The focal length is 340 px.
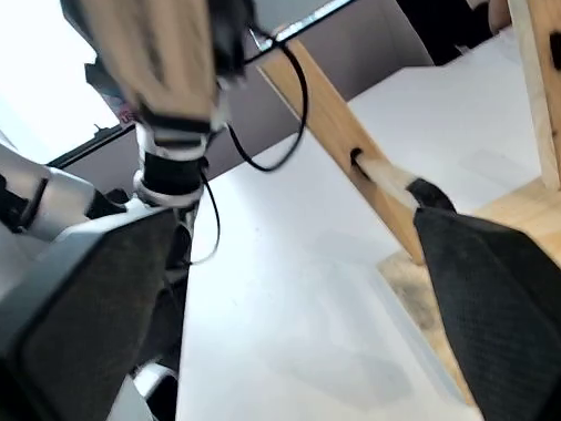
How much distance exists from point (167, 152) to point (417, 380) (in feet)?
0.862

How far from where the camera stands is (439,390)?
0.735 ft

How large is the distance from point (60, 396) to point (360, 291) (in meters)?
0.295

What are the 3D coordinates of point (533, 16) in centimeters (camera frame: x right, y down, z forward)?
(17.5, -13.5, 22.9)

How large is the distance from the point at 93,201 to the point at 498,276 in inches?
16.53

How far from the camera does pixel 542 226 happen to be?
0.869ft

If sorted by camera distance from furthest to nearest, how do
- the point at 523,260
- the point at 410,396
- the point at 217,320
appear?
the point at 217,320 → the point at 410,396 → the point at 523,260

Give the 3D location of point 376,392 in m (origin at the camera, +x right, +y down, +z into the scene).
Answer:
(0.069, 0.131, 0.242)

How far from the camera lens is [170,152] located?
29.2 centimetres

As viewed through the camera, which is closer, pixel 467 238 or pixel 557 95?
pixel 467 238

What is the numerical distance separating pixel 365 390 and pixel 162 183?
24.5cm

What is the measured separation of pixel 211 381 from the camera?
322 millimetres

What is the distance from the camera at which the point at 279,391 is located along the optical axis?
0.281 m

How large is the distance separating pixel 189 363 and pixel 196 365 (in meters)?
0.012

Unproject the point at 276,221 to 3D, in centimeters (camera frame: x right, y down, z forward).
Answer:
(-0.6, 1.6, 51.7)

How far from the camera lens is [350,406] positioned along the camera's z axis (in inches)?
9.61

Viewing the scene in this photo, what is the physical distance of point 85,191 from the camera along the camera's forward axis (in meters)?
0.391

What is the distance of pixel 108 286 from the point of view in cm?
6.8

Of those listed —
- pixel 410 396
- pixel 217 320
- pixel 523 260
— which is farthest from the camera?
pixel 217 320

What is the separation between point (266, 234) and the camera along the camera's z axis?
1.635 ft

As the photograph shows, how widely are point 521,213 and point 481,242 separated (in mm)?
273

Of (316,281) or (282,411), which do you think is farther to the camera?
(316,281)
